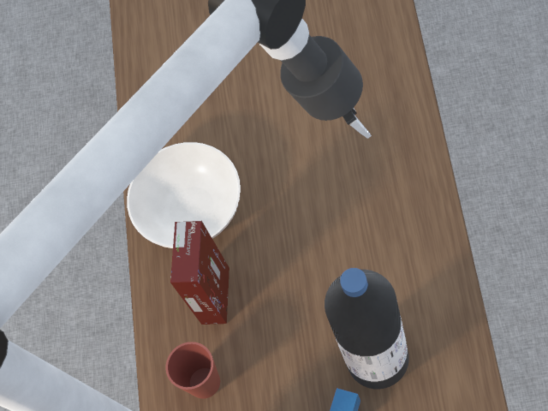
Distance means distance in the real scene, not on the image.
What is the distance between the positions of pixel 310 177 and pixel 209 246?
0.238 metres

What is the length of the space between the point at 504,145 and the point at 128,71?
3.773ft

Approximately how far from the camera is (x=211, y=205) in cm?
164.4

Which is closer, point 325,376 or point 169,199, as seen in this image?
point 325,376

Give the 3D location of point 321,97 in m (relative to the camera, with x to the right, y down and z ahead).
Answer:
(0.051, -0.115, 1.137)

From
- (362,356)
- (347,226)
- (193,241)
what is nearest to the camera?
(362,356)

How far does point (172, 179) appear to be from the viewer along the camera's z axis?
1.667 m

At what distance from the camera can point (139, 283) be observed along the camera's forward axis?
161.4 cm

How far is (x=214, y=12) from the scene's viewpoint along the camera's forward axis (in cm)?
99.9

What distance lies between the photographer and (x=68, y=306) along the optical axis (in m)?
2.625

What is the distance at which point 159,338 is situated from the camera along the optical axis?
61.85 inches

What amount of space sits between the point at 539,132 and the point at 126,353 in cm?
113.1

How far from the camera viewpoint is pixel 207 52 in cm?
96.0

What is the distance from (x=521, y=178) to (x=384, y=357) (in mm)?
1301

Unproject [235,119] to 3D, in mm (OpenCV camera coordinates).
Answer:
(-62, -138, 1706)

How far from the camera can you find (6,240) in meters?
0.822

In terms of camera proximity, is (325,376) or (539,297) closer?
(325,376)
